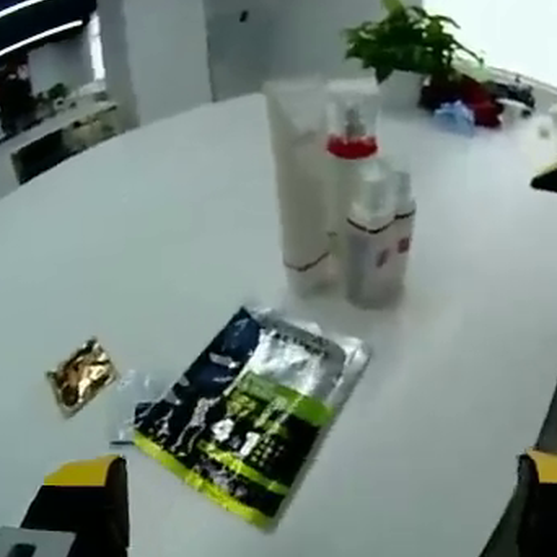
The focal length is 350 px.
Is the white bottle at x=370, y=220 to the right of the gold wrapper or to the left of it, in the image? -> right
Does the white bottle come in wider than 0.045m? -> no
in the photo, does the white bottle have to go down or up to get to the gold wrapper? -> down
